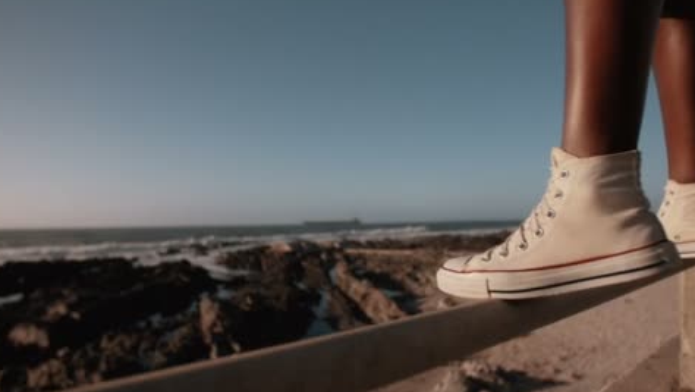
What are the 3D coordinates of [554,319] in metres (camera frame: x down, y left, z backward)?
(0.26, -0.44, -0.87)

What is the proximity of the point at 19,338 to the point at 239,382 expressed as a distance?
7.98 metres

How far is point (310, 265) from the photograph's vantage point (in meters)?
15.3

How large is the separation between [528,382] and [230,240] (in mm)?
32548

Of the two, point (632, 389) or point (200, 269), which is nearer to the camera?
point (632, 389)

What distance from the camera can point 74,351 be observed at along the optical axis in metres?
5.94

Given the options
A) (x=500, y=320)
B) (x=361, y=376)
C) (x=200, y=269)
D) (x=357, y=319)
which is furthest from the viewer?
(x=200, y=269)

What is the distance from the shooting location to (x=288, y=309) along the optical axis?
7850 mm

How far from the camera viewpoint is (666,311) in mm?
6251

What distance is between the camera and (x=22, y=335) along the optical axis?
6448 mm

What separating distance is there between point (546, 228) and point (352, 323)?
23.3ft

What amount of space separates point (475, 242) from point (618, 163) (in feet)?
68.9

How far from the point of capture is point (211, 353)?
19.1ft

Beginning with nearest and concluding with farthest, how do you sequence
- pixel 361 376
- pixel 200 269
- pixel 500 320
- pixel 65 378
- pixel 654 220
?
pixel 361 376 → pixel 500 320 → pixel 654 220 → pixel 65 378 → pixel 200 269

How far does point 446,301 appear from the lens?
8759mm

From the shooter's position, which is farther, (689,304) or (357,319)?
(357,319)

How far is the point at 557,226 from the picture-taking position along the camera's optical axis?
91 centimetres

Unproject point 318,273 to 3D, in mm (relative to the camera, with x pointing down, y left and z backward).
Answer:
(2499, 912, -13228)

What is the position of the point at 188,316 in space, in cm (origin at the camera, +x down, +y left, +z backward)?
(237, 313, -819)

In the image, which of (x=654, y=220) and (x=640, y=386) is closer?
(x=654, y=220)

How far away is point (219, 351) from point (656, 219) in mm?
5936

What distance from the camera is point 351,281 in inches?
420

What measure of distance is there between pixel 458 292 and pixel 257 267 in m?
16.2
